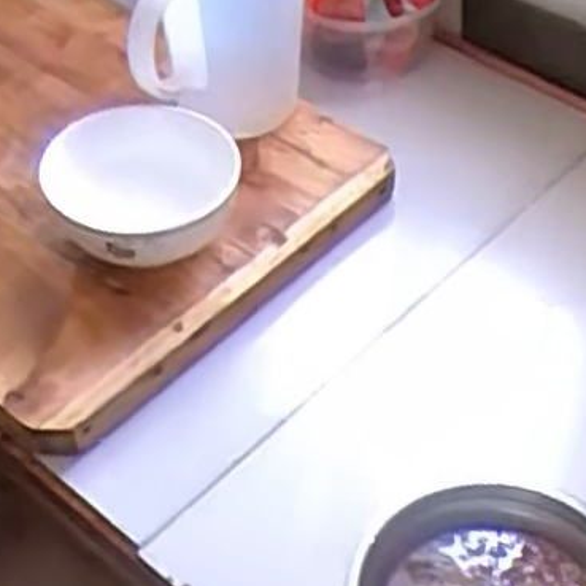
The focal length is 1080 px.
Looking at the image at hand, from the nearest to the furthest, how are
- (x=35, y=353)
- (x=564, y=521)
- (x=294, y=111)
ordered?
(x=564, y=521) → (x=35, y=353) → (x=294, y=111)

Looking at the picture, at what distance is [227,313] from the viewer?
835mm

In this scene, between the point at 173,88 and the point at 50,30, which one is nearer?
the point at 173,88

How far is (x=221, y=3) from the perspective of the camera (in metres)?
0.886

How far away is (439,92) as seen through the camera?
1.074 m

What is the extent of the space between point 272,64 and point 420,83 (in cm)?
18.6

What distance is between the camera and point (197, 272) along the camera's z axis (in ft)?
2.771

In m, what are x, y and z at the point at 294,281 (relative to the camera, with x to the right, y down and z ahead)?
(0.001, -0.009, 0.905)

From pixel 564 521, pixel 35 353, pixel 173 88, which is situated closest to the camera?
pixel 564 521

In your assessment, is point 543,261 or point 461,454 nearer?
point 461,454

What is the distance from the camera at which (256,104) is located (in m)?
0.981

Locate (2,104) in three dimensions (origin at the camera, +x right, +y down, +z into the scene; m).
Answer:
(-0.273, -0.177, 1.023)

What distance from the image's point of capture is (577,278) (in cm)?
91.3

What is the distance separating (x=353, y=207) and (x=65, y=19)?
0.373m

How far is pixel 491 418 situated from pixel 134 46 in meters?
0.408

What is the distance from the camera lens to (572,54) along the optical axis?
3.399 feet

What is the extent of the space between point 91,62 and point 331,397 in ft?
1.356

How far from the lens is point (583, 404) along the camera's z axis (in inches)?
32.48

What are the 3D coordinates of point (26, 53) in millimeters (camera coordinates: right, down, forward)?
(-255, -228, 1044)

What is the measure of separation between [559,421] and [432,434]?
9.7cm

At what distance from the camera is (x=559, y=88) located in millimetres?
1047

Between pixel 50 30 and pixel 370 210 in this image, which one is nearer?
pixel 370 210

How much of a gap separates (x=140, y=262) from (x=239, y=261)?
0.082 m
